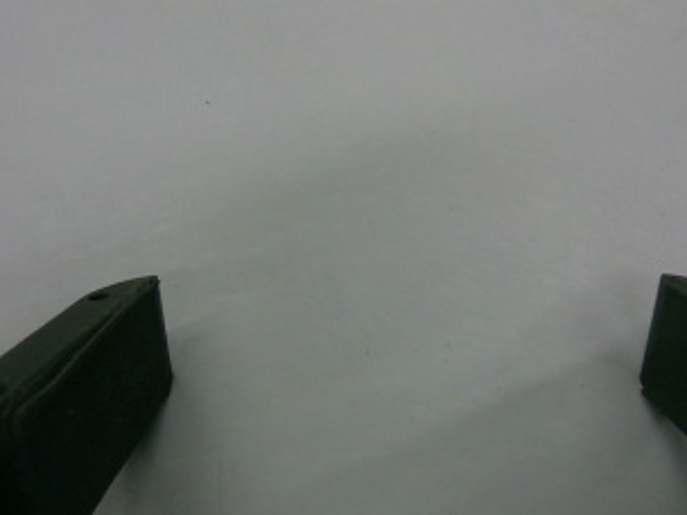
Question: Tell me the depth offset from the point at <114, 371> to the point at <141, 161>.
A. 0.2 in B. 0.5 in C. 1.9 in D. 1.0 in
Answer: C

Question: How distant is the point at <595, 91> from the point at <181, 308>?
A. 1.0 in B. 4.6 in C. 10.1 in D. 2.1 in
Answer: B

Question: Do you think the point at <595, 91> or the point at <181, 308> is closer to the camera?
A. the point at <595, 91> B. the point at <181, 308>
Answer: B

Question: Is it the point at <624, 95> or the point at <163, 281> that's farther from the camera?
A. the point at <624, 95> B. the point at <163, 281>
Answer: A

